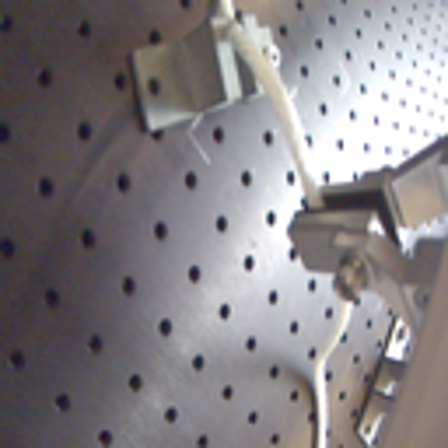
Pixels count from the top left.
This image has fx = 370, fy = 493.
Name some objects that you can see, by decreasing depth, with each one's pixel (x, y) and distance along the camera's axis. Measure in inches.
1. metal bracket: [383, 393]; 10.8 in
2. metal bracket: [197, 75]; 6.6 in

